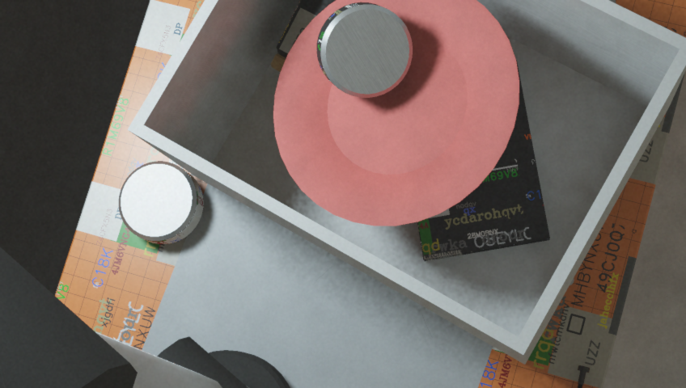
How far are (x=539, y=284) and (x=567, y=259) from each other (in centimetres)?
21.8

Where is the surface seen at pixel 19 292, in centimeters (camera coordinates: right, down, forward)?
(-16.3, 5.0, 60.8)

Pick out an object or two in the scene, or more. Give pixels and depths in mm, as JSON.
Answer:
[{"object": "can", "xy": [364, 49], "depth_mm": 1092}]

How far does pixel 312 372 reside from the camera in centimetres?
123.7

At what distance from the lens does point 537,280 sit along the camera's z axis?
3.988 feet

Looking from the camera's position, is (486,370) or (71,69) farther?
(71,69)

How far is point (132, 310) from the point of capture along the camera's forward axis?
1.278 meters

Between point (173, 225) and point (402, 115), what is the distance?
11.18 inches

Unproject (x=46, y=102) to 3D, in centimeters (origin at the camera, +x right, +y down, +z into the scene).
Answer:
(-40.7, -12.6, 165.7)

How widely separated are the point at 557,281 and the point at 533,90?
12.22 inches

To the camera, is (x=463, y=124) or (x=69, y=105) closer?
(x=463, y=124)

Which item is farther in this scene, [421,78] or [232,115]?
[232,115]

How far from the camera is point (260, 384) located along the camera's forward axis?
3.963 feet

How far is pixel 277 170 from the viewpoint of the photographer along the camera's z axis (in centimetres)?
127.7

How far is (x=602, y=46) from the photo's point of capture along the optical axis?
1.123m

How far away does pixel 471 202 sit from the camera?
122.5 cm

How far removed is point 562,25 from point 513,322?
0.985 ft

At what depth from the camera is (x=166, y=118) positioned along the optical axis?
1.117m
